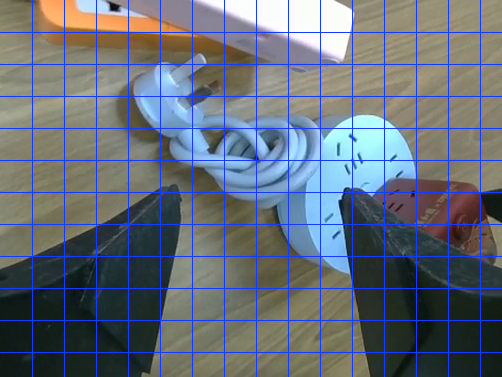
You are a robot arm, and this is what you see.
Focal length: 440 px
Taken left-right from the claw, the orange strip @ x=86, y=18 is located 0.08 m left.
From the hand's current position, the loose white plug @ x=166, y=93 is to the left.
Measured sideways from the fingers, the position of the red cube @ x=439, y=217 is 0.09 m right.
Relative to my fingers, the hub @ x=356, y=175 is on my right.
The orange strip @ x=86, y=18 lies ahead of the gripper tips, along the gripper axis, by 0.09 m.
